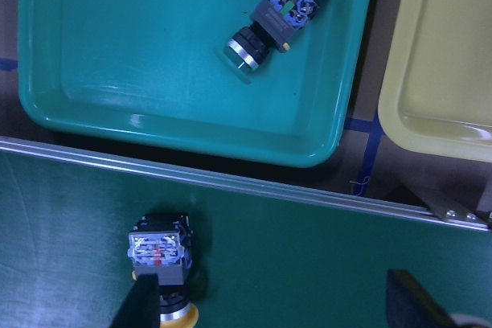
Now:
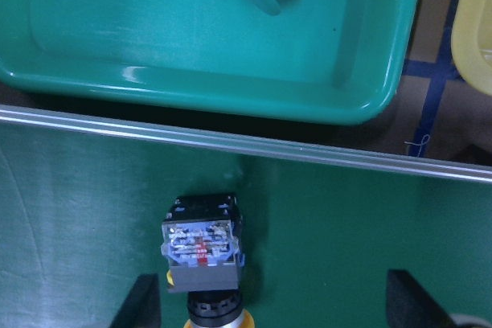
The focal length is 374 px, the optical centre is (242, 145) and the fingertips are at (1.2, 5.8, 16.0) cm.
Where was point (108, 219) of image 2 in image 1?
[90, 229]
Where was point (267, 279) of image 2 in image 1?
[211, 281]
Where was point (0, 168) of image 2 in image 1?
[12, 187]
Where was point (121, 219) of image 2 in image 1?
[101, 230]
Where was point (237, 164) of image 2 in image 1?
[191, 192]
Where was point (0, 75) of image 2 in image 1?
[37, 118]
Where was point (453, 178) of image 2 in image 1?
[378, 214]
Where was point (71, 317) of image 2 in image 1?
[58, 306]
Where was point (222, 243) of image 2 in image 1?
[172, 250]
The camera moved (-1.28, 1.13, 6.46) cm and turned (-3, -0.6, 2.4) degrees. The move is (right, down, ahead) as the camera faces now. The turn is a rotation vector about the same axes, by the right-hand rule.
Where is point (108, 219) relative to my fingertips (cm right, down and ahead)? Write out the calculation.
In image 1: (90, 229)
Lens distortion: small
Corrected for the turn = (90, 229) rotated by (3, 0.6, -2.4) degrees = (99, 214)
Parallax in x = 99 - 108 = -9 px, too small to triangulate
Depth by eye ~ 18.8 cm
Right of the camera = (x - centre x) * depth / focal length = (108 - 242) * 18.8 / 374 = -6.7 cm
Down from the camera = (y - centre y) * depth / focal length = (219 - 145) * 18.8 / 374 = 3.7 cm
Offset = (right, down, depth) - fingertips = (-6.7, 3.7, 18.8) - (1.2, 5.8, 16.0) = (-7.9, -2.1, 2.8) cm
Is that point where the fingertips would close? no
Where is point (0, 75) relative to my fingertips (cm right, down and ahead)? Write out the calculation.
In image 1: (37, 118)
Lens distortion: small
Corrected for the turn = (37, 118) rotated by (3, 0.6, -2.4) degrees = (40, 107)
Parallax in x = 40 - 0 = 40 px
Pixels from centre = 40 - 242 = -202 px
Depth = (focal length * move right - pixels from centre * move ahead) / parallax = (374 * (-1.28) - (-202) * 6.46) / 40 = (-478.72 - (-1304.92)) / 40 = 826.2 / 40 = 20.7 cm
Right of the camera = (x - centre x) * depth / focal length = (0 - 242) * 20.7 / 374 = -13.4 cm
Down from the camera = (y - centre y) * depth / focal length = (75 - 145) * 20.7 / 374 = -3.9 cm
Offset = (right, down, depth) - fingertips = (-13.4, -3.9, 20.7) - (1.2, 5.8, 16.0) = (-14.6, -9.7, 4.7) cm
Is that point where the fingertips would close? no
